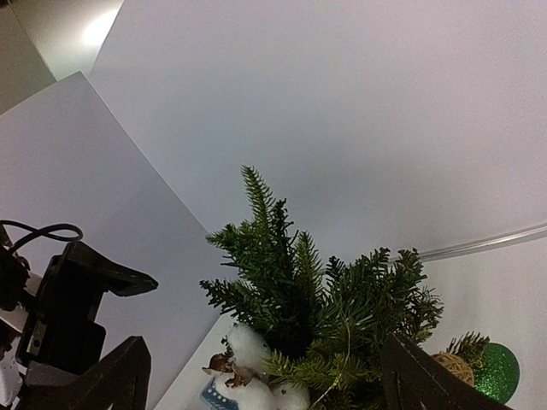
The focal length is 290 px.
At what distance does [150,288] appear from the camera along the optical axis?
199 millimetres

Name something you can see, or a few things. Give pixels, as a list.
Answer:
- tree (325, 290)

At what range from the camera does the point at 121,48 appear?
681 mm

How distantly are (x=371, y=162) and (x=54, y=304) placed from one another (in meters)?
0.559

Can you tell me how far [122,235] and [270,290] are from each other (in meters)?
0.747

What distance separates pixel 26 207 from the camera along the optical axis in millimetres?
631

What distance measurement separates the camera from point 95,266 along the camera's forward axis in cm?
18.9

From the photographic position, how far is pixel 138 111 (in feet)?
2.642

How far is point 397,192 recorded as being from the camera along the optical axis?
1.870ft

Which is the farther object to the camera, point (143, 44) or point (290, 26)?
point (143, 44)

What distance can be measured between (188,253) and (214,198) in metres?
0.220

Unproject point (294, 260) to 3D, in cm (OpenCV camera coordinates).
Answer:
(2.2, 4.5, 23.9)

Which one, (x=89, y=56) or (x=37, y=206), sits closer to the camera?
(x=37, y=206)

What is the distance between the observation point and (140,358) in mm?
87

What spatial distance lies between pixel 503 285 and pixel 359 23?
516 mm

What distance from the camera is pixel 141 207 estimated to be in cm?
88.1

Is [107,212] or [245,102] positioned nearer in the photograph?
[245,102]

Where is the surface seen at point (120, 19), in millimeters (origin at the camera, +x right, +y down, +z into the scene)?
(-395, -504, 616)
